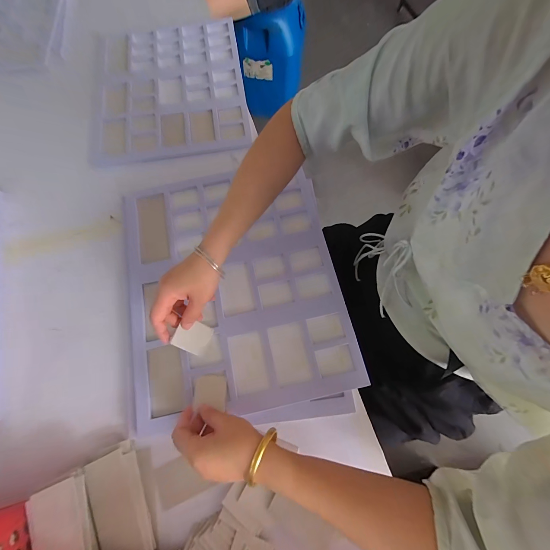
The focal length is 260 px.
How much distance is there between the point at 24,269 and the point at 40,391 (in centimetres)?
22.3

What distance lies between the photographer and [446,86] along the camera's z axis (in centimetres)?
21.1

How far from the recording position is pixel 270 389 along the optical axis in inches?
16.05

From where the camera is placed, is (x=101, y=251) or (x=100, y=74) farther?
(x=100, y=74)

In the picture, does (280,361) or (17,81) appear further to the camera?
(17,81)

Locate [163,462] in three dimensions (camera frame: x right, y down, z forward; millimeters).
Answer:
(-167, 279, 399)

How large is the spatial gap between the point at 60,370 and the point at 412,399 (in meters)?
0.586

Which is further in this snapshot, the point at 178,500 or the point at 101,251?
the point at 101,251

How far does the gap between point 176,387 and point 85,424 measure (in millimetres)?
166

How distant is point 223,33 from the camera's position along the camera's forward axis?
2.179 ft

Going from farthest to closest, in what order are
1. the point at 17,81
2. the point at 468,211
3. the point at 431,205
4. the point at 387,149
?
the point at 17,81, the point at 387,149, the point at 431,205, the point at 468,211

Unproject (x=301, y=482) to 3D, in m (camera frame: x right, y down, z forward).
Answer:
(0.027, 0.216, 0.282)

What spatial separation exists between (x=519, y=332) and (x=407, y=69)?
236 mm

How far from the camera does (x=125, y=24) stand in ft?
2.772

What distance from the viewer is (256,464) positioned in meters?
0.293

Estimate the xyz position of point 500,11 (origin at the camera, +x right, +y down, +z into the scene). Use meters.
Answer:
(0.143, -0.167, 0.166)

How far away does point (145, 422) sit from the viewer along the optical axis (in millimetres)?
394

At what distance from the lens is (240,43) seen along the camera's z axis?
1125mm

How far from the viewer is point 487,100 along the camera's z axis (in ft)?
0.644

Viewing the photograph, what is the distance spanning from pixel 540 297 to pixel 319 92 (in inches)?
11.11

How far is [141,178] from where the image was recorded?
0.561 metres

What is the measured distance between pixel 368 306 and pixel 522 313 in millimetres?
267

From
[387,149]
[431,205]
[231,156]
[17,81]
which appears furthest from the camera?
[17,81]
